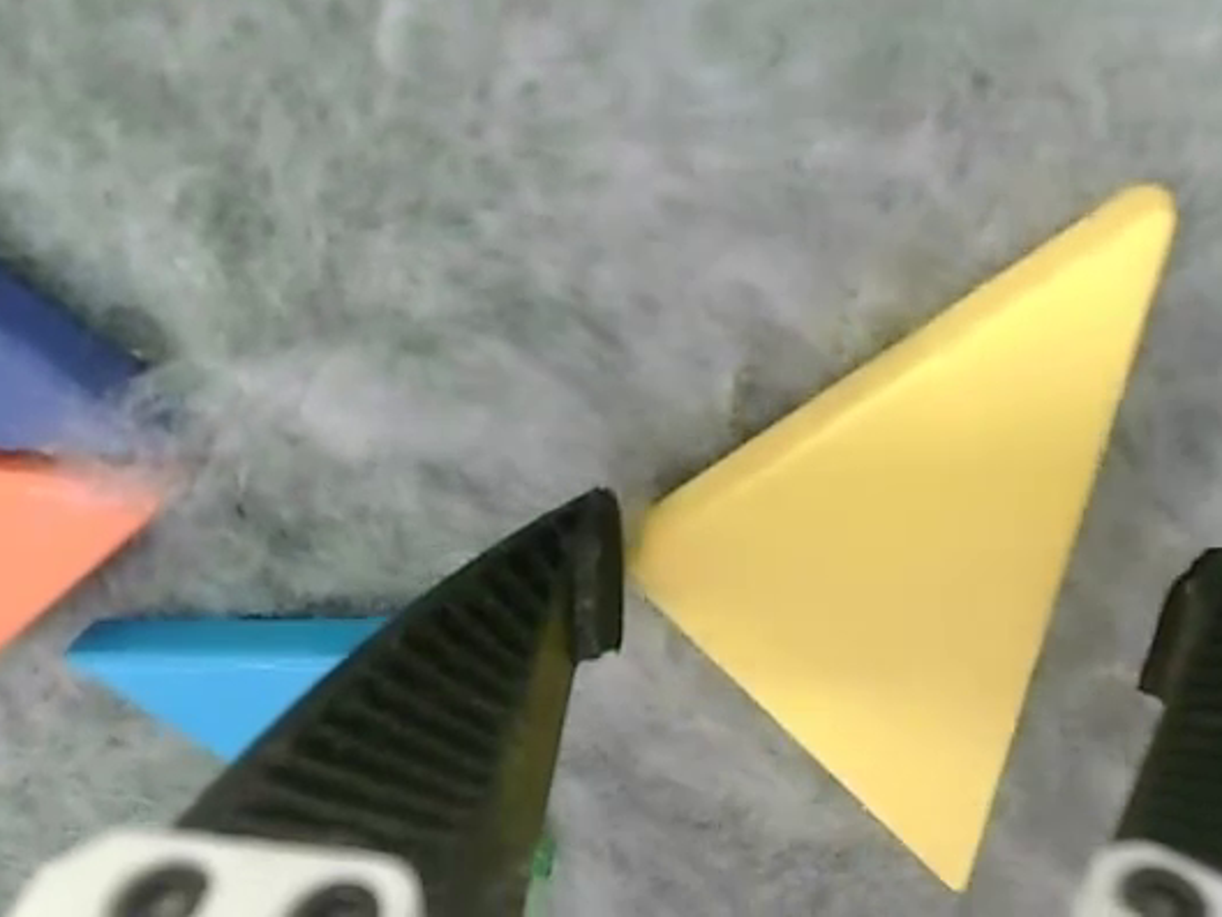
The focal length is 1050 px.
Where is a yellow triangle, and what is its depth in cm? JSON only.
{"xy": [862, 564], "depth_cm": 12.4}
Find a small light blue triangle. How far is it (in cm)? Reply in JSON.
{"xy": [215, 680], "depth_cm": 13.5}
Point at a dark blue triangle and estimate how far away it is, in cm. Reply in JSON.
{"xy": [26, 373], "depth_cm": 11.5}
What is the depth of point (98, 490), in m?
0.12
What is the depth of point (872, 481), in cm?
11.9
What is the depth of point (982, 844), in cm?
15.5
